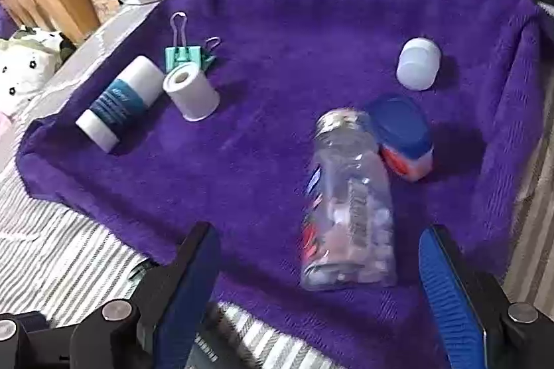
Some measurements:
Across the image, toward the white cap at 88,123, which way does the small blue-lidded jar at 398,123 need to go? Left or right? left
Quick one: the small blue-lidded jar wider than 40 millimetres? no
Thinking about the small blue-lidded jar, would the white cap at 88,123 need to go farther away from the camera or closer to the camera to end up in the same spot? closer
